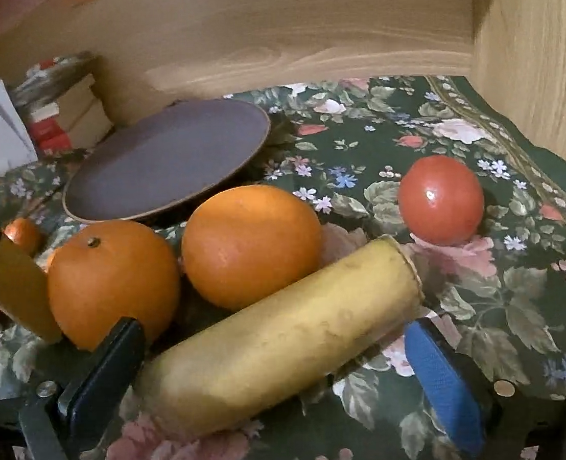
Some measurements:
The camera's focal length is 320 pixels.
For this image, determine the depth of the red tomato at (x=440, y=199). (in mm) Just the number.
135
Determine whether the spot at (x=317, y=405) is positioned at a distance of less than 240mm from the camera.
Yes.
From the viewpoint of this shot, is the spot at (x=501, y=171) under 100mm away?
No.
Check whether the distance from the camera to the spot at (x=125, y=368) exceeds 49mm.
Yes.
Is the spot at (x=328, y=21) in excess of 500mm from the lens?
No.
At what distance from the camera does the spot at (x=487, y=216) appear? (in mm) Just the number.
164
How far does the spot at (x=55, y=14) lie from the point of view of this shot? (in mm) Just the number.
277
Between the spot at (x=317, y=405) and the red tomato at (x=440, y=199), what's the distance? (in mm) Just the number.
105
